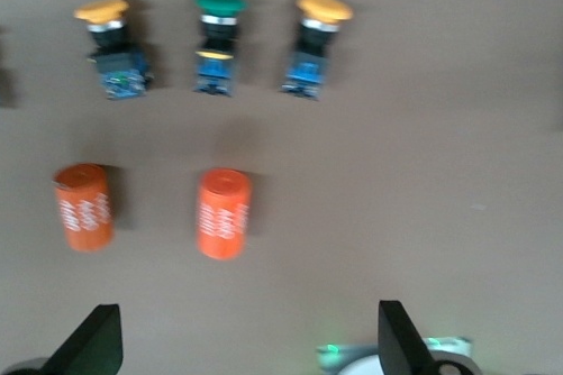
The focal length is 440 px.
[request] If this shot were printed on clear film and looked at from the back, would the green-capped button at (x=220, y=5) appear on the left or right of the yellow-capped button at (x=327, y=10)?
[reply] right
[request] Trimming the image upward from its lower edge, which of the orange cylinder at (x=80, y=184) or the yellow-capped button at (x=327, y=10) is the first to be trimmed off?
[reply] the orange cylinder
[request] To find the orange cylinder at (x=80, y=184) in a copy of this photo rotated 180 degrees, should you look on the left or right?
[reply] right
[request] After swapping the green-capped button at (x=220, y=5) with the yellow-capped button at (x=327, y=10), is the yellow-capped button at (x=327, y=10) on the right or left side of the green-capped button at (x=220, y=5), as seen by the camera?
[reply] left
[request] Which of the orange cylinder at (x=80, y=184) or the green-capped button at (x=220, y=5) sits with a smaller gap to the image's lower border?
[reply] the orange cylinder
